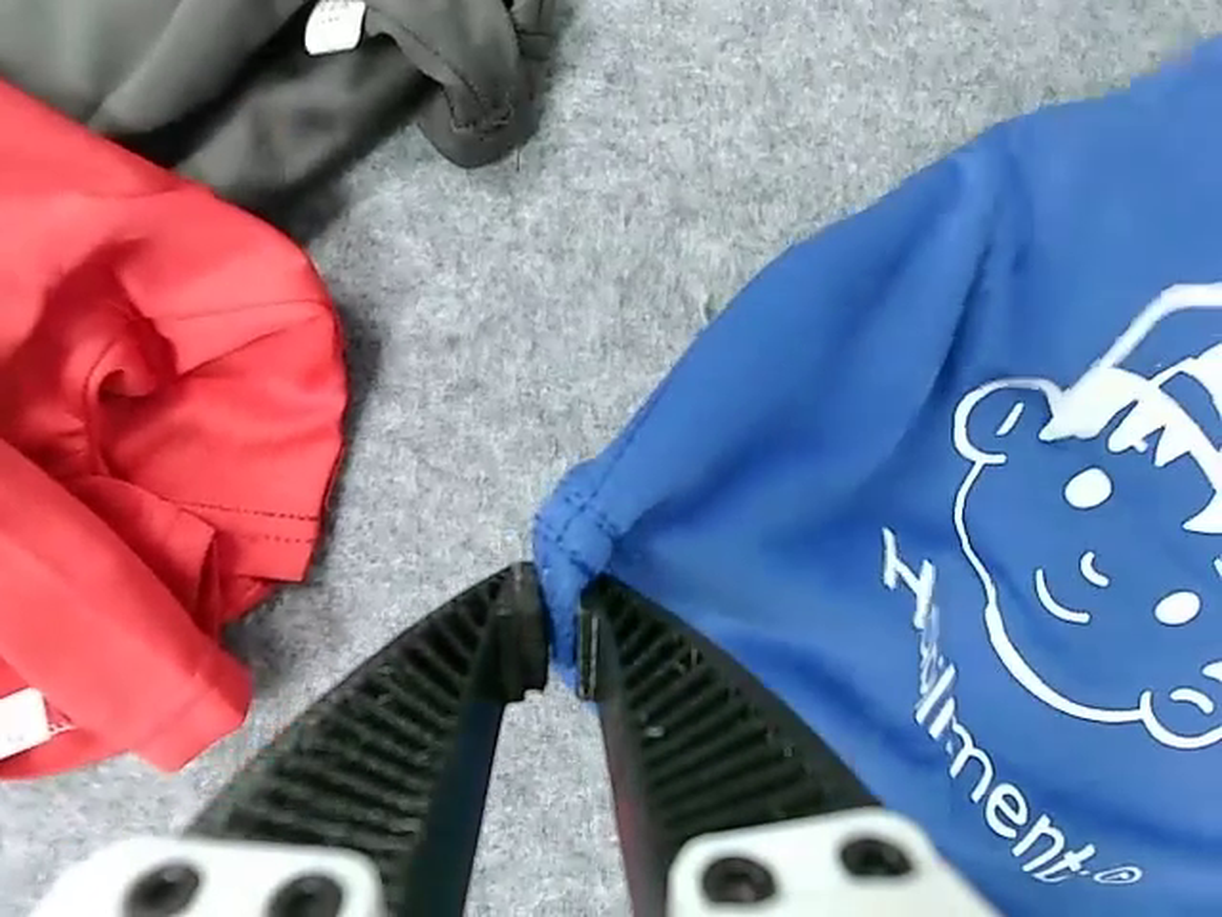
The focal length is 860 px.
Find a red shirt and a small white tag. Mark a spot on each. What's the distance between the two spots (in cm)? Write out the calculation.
Red shirt: at (172, 362), depth ≈ 22.6 cm
Small white tag: at (31, 730), depth ≈ 23.4 cm
Difference in the image plane ≈ 10.7 cm
Depth difference = 23.4 - 22.6 = 0.8 cm
Distance = √(difference in the image plane² + depth difference²) = √(10.7² + 0.8²) = 10.7 cm
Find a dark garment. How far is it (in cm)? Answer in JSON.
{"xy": [210, 86], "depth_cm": 21.2}
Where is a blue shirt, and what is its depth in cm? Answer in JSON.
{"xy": [986, 602], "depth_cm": 20.3}
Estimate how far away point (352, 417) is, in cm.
24.8
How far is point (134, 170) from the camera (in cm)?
20.5
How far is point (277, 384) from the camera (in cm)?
23.3
